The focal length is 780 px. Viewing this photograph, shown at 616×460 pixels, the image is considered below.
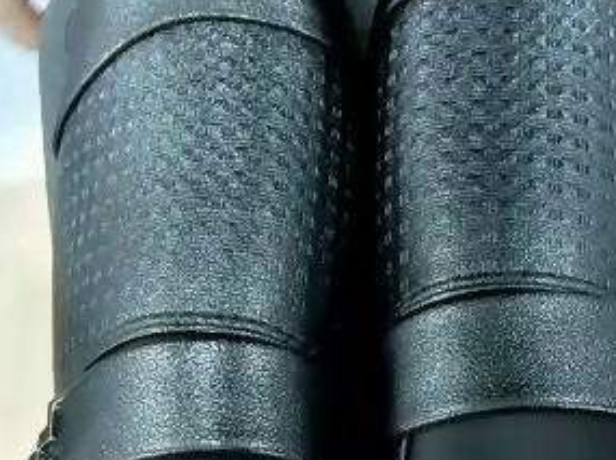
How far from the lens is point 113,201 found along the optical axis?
15.0cm

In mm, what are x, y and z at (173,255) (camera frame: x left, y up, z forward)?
(24, -4, 139)

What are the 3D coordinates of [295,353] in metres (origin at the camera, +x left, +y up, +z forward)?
(0.002, -0.020, 0.127)

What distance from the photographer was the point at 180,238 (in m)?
0.141

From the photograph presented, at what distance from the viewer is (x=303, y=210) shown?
0.479 ft

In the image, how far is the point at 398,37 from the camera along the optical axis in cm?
15.5

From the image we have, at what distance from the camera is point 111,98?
16.0cm

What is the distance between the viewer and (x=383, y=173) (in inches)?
5.92

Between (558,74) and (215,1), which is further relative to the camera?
(215,1)

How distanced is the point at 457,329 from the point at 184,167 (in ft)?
0.200

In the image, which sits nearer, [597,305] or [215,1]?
[597,305]

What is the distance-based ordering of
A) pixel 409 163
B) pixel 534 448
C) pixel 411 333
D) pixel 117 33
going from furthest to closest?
1. pixel 117 33
2. pixel 409 163
3. pixel 411 333
4. pixel 534 448

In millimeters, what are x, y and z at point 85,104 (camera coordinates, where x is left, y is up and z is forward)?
(49, 28, 166)

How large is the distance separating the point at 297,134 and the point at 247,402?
2.18 inches

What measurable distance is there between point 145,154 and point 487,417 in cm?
8.2

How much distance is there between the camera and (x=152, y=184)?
0.147 metres

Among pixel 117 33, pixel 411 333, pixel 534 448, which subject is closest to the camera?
pixel 534 448

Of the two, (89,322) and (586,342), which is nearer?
(586,342)

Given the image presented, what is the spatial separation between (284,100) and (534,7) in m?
0.051

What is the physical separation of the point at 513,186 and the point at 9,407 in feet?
0.912

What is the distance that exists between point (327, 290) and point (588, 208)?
49 mm

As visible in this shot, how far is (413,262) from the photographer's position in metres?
0.132

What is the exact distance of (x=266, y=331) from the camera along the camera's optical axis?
0.128m
